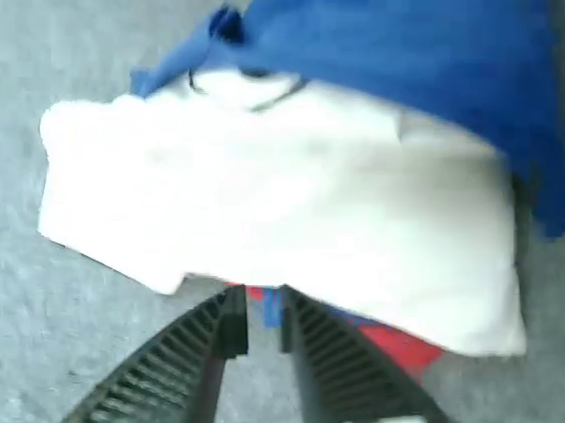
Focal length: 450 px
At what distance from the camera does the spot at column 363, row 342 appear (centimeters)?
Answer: 10.5 centimeters
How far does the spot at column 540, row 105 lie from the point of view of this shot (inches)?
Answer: 7.7 inches
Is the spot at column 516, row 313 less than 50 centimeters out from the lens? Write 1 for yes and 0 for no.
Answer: 1
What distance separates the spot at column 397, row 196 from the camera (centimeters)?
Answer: 20.7 centimeters
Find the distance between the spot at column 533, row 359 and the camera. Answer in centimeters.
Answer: 22.7 centimeters
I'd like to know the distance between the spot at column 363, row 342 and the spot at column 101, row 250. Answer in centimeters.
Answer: 22.6 centimeters
